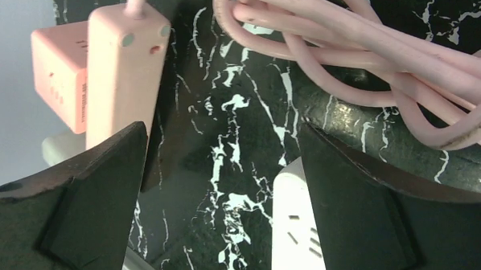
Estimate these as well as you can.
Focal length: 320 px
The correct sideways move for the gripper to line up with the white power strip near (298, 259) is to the right.
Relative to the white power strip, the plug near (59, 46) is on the left in the image.
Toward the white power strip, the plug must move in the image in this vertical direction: down.
